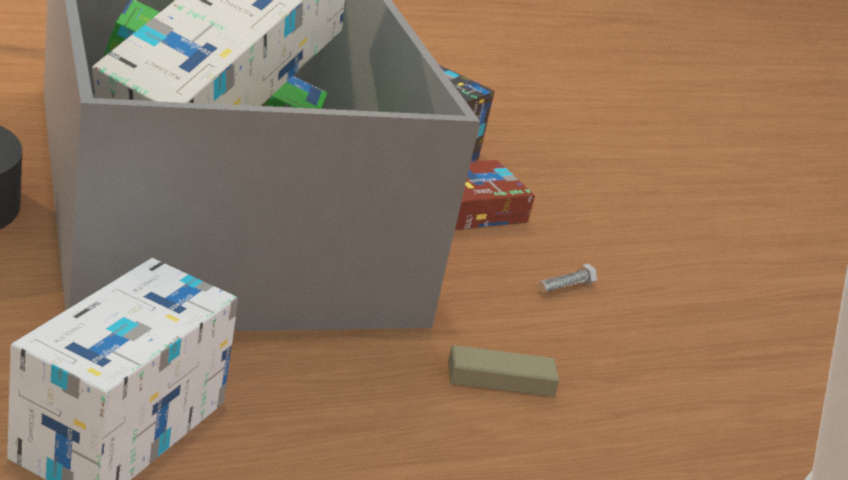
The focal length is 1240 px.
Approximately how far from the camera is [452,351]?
0.87 metres

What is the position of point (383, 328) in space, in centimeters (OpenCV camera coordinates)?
(-3.0, 6.5, 90.3)

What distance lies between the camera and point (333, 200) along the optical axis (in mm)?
832

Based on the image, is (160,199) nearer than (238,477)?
No

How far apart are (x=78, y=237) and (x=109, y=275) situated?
0.04 m

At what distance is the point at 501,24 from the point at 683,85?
23.7cm

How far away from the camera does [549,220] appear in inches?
43.35

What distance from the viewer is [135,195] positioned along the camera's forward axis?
787 millimetres

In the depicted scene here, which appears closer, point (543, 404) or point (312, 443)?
point (312, 443)

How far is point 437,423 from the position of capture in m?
0.82

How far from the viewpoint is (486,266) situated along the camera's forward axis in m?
1.01

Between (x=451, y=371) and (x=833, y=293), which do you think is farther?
(x=833, y=293)

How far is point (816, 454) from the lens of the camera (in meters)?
0.52

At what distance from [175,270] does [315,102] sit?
336 mm

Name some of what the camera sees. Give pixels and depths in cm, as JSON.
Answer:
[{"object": "bolt", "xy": [570, 279], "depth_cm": 99.5}, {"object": "box", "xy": [119, 375], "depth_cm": 66.7}]

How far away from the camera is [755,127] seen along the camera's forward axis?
1.39 meters

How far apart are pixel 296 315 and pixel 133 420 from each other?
0.659 feet

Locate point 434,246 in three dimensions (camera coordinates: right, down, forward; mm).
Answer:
(7, 5, 877)
